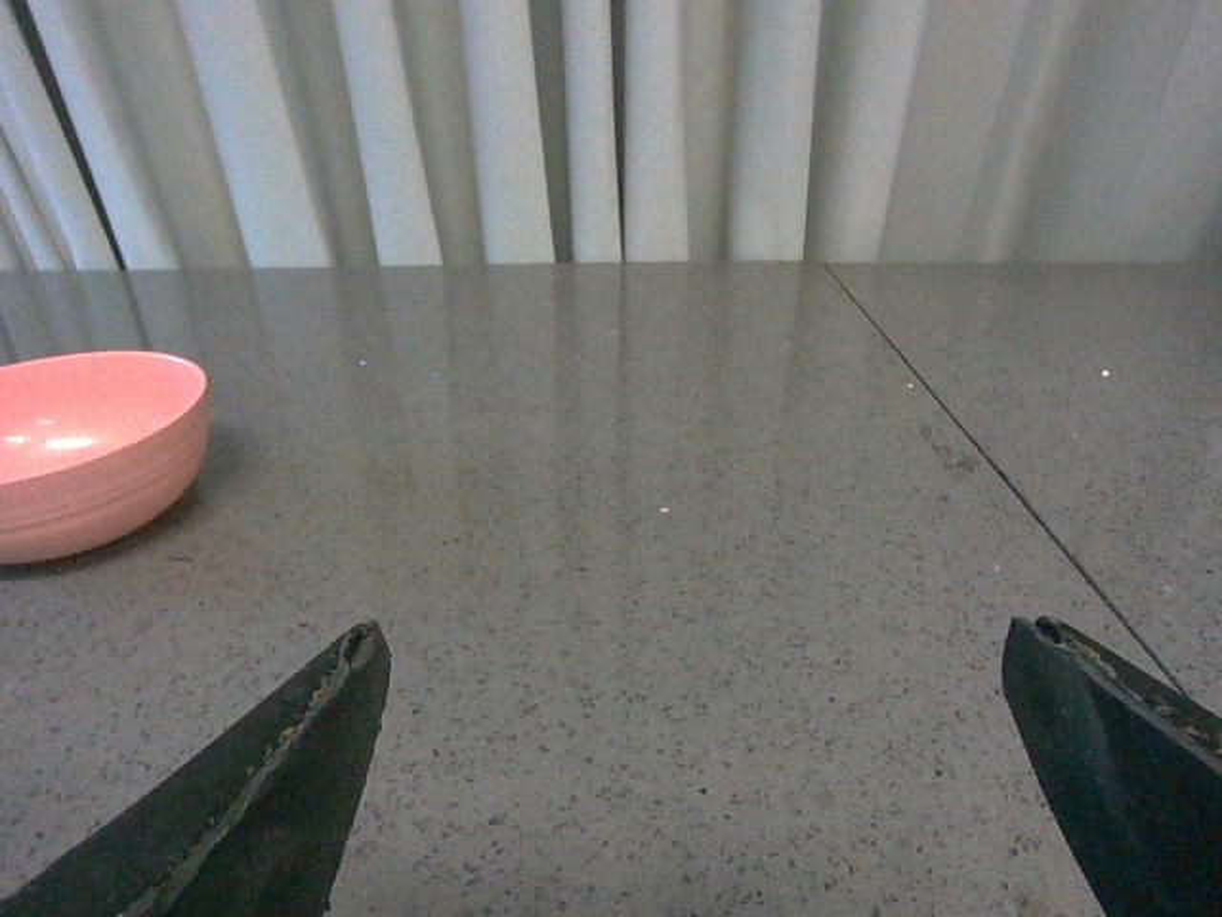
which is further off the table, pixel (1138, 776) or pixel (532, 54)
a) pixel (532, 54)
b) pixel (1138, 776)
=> a
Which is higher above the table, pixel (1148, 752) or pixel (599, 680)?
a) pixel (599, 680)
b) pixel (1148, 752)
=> b
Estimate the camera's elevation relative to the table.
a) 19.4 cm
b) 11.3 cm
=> a
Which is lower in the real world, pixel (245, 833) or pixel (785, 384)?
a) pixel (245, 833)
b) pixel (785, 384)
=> b
